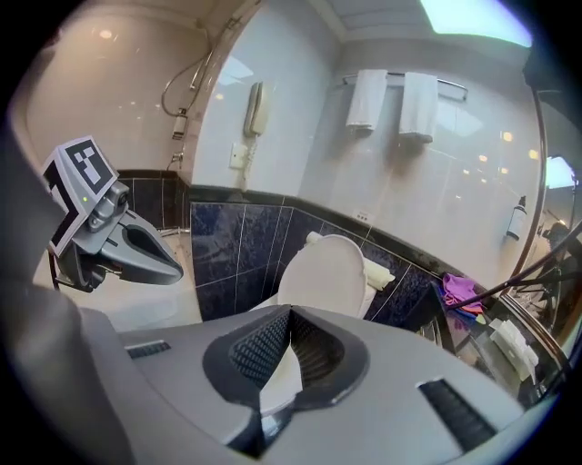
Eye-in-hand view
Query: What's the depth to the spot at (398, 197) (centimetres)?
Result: About 48 centimetres.
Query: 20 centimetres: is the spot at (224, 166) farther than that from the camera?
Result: Yes.
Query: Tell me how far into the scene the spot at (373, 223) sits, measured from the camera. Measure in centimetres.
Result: About 56 centimetres.
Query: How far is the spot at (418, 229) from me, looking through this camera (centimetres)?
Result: About 44 centimetres.
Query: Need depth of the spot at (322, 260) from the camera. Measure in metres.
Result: About 0.53 metres.
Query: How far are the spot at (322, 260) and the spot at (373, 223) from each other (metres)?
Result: About 0.29 metres.
